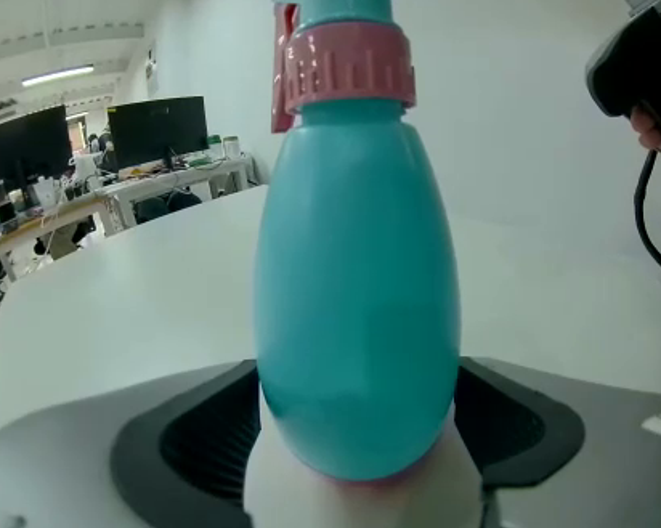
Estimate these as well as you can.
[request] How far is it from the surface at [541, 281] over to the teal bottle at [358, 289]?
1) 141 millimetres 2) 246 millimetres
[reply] 2)
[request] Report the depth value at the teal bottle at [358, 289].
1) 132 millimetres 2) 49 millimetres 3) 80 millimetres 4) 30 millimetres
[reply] 2)
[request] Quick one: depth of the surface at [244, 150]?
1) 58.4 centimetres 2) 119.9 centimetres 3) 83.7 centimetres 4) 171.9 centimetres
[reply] 4)
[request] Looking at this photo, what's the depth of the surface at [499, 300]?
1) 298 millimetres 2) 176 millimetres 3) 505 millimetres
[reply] 2)
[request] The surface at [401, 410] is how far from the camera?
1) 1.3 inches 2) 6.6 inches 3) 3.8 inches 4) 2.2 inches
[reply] 4)
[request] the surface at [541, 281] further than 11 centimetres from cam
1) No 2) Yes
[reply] 2)
